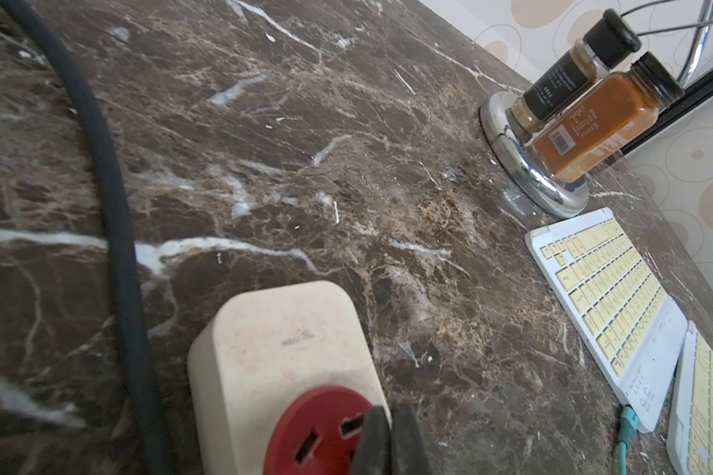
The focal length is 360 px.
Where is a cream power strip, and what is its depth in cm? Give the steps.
Location: (282, 343)
Edge pixels: (197, 428), (385, 398)
Apparent size = sqrt((385 - 197)^2 + (428 - 398)^2) = 190 px
True size: about 5.2 cm
Distance from the camera = focal length * true size / apparent size = 360 * 5.2 / 190 = 9.9 cm
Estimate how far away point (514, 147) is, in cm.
32.9
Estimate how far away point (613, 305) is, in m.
0.308
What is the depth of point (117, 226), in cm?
11.4
